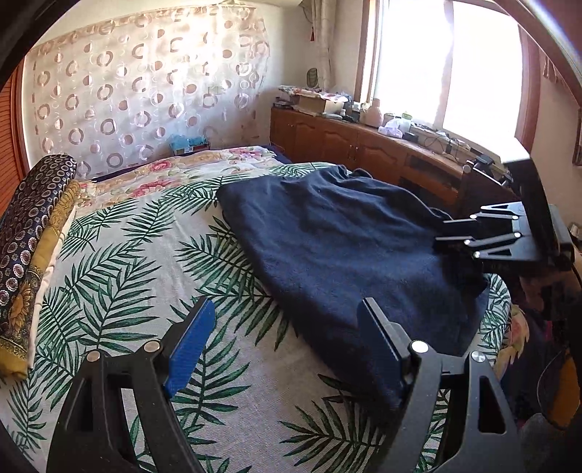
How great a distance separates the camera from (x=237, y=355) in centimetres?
14.1

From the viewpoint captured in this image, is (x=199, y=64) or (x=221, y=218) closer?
(x=221, y=218)

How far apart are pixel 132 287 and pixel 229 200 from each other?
15.7cm

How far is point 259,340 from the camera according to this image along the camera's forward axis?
0.153m

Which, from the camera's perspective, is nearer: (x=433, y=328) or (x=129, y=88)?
(x=433, y=328)

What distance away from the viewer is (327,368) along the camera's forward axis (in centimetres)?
14.0

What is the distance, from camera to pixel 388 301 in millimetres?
165

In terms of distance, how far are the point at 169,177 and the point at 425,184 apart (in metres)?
1.333

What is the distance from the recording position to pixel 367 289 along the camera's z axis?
0.173 metres

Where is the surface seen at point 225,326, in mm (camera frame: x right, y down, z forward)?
(-45, 61, 157)

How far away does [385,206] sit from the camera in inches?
10.54

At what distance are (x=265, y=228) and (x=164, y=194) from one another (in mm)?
189

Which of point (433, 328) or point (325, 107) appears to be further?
point (325, 107)

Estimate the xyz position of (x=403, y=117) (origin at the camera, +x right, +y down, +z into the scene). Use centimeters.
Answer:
(83.6, -91.1, 125.8)

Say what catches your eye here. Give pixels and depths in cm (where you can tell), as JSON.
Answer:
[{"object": "floral quilt", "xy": [203, 167], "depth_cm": 103.9}, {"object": "wooden cabinet", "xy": [363, 149], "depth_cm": 130.0}, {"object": "circle-patterned curtain", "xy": [146, 90], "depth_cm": 118.9}, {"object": "palm-leaf bedsheet", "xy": [138, 261], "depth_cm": 19.5}, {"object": "rolled patterned blanket", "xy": [29, 247]}, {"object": "dark navy garment", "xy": [338, 236], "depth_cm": 22.8}]

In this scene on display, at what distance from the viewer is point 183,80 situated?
4.309ft

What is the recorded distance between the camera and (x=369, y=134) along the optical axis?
4.025 feet

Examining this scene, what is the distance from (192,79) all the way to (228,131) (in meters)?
0.610
